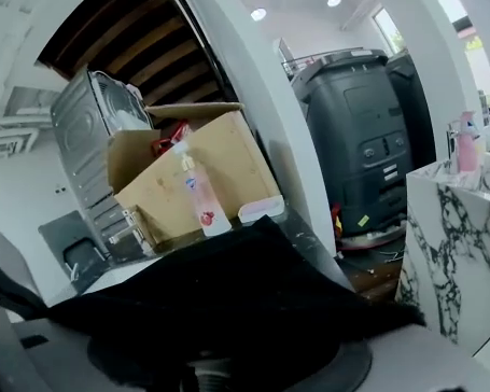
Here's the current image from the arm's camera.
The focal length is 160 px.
Input: How far into the scene is the spot at (85, 219), counting from the camera?
A. 169.4 centimetres
B. 47.2 centimetres
C. 320.9 centimetres
D. 89.5 centimetres
Output: A
Input: What is the depth value of the dark bin located at (364, 138)?
A. 38.8 centimetres
B. 71.3 centimetres
Output: B
Input: Depth comparison between the spot at (177, 137) and the spot at (190, 93): which is farther?
A. the spot at (177, 137)
B. the spot at (190, 93)
Output: B
